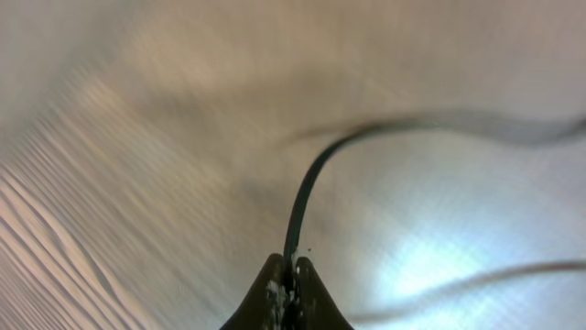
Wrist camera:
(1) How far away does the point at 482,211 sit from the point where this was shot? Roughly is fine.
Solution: 7in.
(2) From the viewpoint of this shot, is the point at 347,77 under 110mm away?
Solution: No.
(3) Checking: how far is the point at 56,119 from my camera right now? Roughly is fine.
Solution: 8in.
